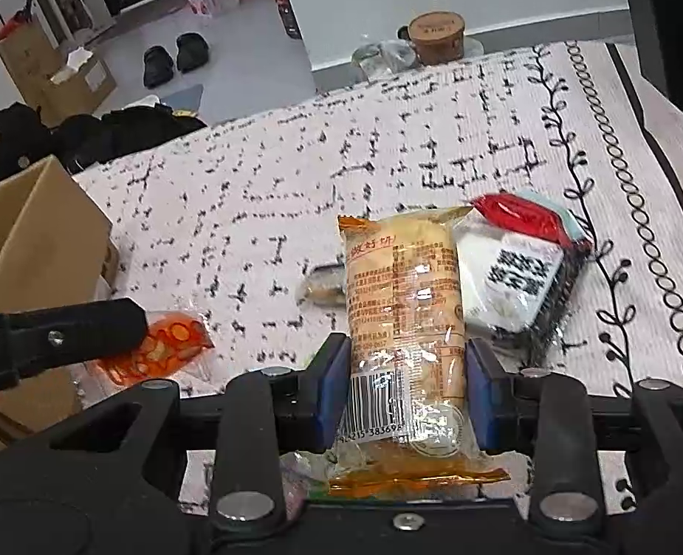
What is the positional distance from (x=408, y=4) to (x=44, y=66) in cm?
146.9

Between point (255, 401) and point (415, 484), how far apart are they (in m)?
0.058

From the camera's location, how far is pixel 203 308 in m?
0.340

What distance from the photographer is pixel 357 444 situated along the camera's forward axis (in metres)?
0.130

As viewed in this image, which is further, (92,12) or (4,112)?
(92,12)

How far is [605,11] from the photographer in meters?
1.199

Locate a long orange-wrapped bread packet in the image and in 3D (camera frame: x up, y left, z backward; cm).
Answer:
(405, 319), at (-1.1, -1.6, -14.4)

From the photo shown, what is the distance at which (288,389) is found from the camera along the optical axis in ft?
0.345

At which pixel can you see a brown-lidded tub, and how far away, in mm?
(436,35), 1166 mm

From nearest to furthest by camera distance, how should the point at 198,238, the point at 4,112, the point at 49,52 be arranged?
the point at 198,238
the point at 4,112
the point at 49,52

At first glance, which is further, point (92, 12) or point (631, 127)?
point (92, 12)

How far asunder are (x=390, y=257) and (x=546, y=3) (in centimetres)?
136.7

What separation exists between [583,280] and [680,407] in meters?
0.187

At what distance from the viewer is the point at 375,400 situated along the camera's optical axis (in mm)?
132

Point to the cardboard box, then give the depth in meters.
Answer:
[17, 238], 0.299 meters

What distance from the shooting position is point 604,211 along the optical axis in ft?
0.869

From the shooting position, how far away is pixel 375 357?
0.459 feet

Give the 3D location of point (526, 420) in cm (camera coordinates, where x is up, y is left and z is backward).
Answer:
(-2.6, -3.2, -9.2)

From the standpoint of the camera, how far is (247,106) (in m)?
1.538

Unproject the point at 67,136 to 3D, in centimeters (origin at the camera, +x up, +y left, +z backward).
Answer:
(40.3, 84.9, -150.1)
